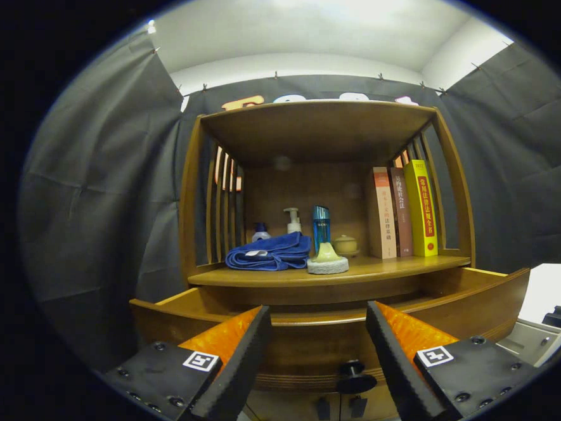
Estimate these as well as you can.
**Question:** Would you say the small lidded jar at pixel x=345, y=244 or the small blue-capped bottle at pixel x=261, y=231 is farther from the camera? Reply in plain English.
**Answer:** Of the small lidded jar at pixel x=345, y=244 and the small blue-capped bottle at pixel x=261, y=231, the one farther from the camera is the small blue-capped bottle.

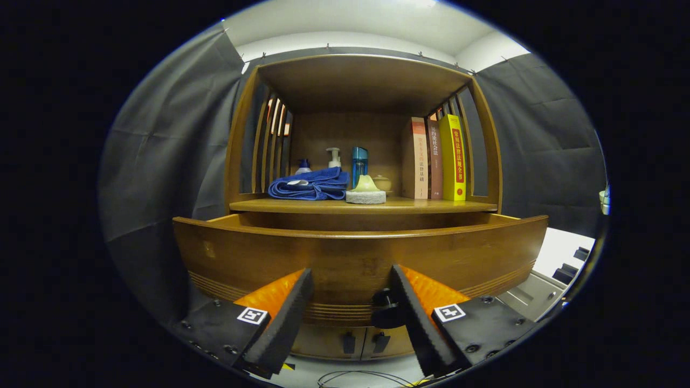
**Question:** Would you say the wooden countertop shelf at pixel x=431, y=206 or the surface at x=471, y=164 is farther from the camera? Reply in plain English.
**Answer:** Of the wooden countertop shelf at pixel x=431, y=206 and the surface at x=471, y=164, the one farther from the camera is the surface at x=471, y=164.

